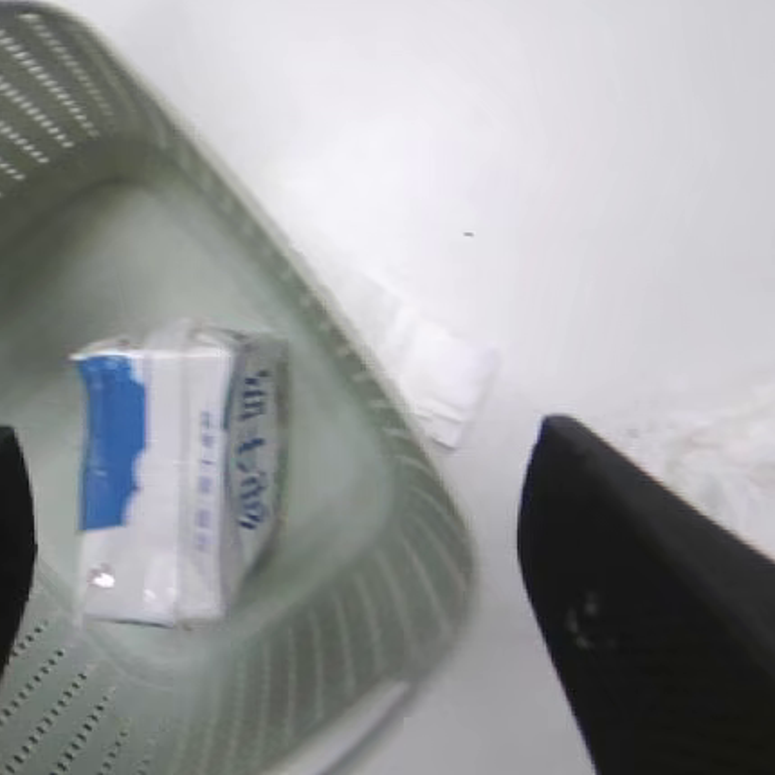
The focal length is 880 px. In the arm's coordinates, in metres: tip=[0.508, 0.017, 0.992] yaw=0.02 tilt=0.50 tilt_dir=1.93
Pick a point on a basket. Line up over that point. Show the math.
Basket: at (305, 370)
Where the gripper would land: (375, 398)
Offset right in the image ~ -0.027 m
Offset up in the image ~ 0.011 m
Image right, in the arm's axes = (cos(yaw), sin(yaw)) = (cos(0.02), sin(0.02)) = (1.000, 0.020)
Image up, in the arm's axes = (-sin(yaw), cos(yaw)) = (-0.020, 1.000)
Move = offset right * image right + offset up * image up = -0.027 * (1.000, 0.020) + 0.011 * (-0.020, 1.000) = (-0.027, 0.010) m
New position = tip + move = (0.508, 0.017) + (-0.027, 0.010) = (0.481, 0.027) m
Distance to move = sqrt((-0.027)**2 + 0.010**2) = 0.029 m
Lined up to begin with (within 0.02 m)? 0.029 >= 0.02, so no
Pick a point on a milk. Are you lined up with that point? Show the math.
Milk: at (179, 478)
Where the gripper would land: (375, 398)
Offset right in the image ~ -0.050 m
Offset up in the image ~ -0.017 m
Image right, in the arm's axes = (cos(yaw), sin(yaw)) = (cos(0.02), sin(0.02)) = (1.000, 0.020)
Image up, in the arm's axes = (-sin(yaw), cos(yaw)) = (-0.020, 1.000)
Move = offset right * image right + offset up * image up = -0.050 * (1.000, 0.020) + (-0.017) * (-0.020, 1.000) = (-0.050, -0.018) m
New position = tip + move = (0.508, 0.017) + (-0.050, -0.018) = (0.458, -0.001) m
Distance to move = sqrt((-0.050)**2 + (-0.018)**2) = 0.053 m
Lined up (within 0.02 m)? 0.053 >= 0.02, so no
